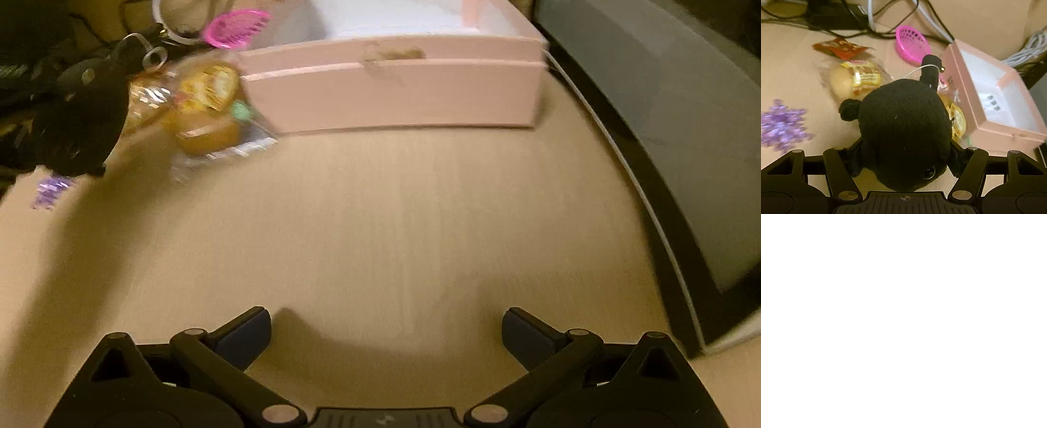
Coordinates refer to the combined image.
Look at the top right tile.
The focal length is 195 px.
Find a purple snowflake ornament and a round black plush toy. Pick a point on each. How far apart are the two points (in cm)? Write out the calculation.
Purple snowflake ornament: at (780, 126), depth ≈ 17.3 cm
Round black plush toy: at (904, 134), depth ≈ 11.1 cm
Offset in the image plane ≈ 13.3 cm
Depth offset = 17.3 - 11.1 = 6.2 cm
Total distance = √(offset in the image plane² + depth offset²) = √(13.3² + 6.2²) = 14.7 cm
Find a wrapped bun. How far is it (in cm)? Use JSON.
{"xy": [855, 80], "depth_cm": 21.5}
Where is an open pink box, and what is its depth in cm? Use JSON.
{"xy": [995, 98], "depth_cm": 39.3}
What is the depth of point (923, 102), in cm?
11.6
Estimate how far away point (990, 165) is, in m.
0.088
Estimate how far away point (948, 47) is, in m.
0.369
